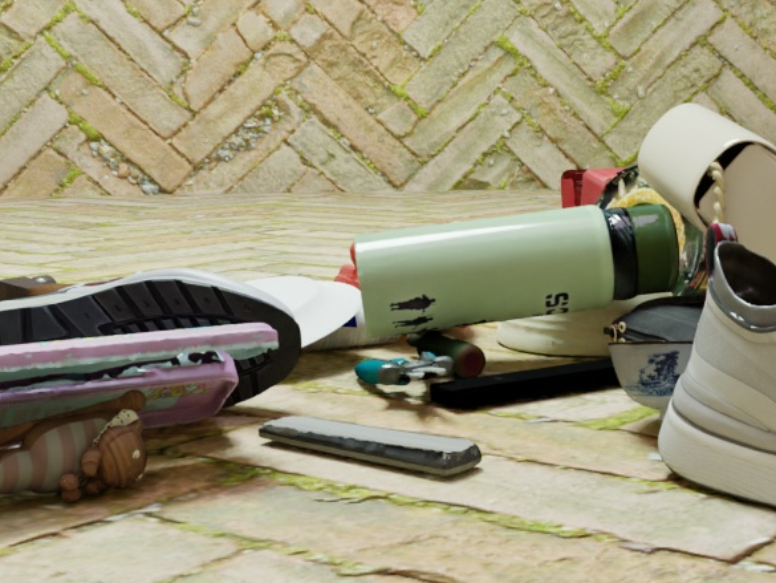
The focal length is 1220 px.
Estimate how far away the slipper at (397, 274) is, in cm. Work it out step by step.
Edge pixels: (338, 278), (455, 278)
Actual size across the view ≈ 10.1 cm
Size in pixels = 455 − 338 = 117 px
Depth = focal length × actual size ÷ size in pixels = 1220 × 10.1 ÷ 117 = 105.3 cm
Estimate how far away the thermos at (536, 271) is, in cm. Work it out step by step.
Edge pixels: (358, 287), (678, 246)
Actual size across the view ≈ 23.4 cm
Size in pixels = √((678 − 358)² + (287 − 246)²) = 323 px
Depth = focal length × actual size ÷ size in pixels = 1220 × 23.4 ÷ 323 = 88.4 cm
